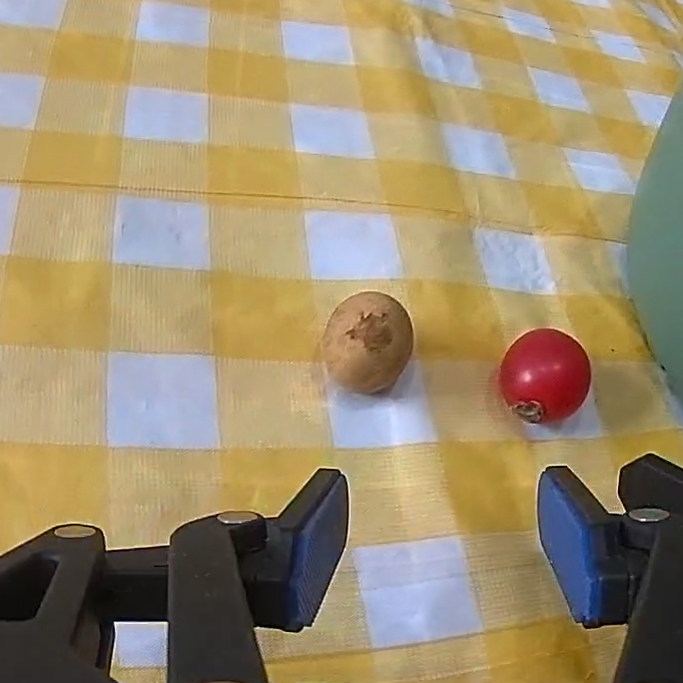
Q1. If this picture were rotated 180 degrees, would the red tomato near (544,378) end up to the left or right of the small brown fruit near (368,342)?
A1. left

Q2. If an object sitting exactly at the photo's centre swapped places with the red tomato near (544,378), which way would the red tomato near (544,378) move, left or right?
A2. left

